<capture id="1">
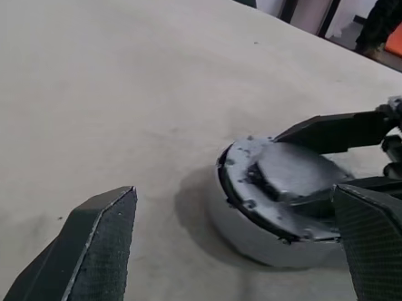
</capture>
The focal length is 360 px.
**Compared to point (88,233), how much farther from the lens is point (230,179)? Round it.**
13 cm

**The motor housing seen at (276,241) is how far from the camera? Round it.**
18 cm

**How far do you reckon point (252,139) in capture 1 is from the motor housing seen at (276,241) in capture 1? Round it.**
8 cm

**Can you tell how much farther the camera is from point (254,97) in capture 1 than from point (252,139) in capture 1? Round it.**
12 cm

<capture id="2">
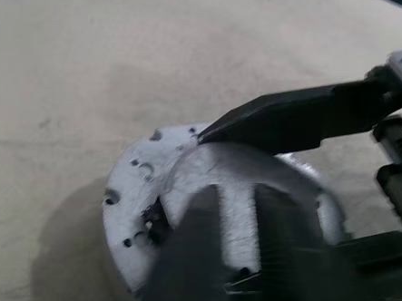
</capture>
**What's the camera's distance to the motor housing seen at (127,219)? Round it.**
12 cm

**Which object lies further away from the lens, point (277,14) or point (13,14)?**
point (277,14)

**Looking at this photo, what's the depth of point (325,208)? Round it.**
13 cm

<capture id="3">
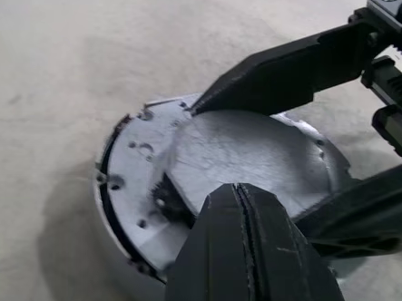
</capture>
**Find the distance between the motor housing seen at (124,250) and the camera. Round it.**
10 cm

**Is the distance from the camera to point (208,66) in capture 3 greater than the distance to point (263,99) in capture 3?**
yes

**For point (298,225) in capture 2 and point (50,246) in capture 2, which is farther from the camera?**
point (50,246) in capture 2

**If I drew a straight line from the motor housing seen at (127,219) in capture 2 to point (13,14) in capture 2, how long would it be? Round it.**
17 cm

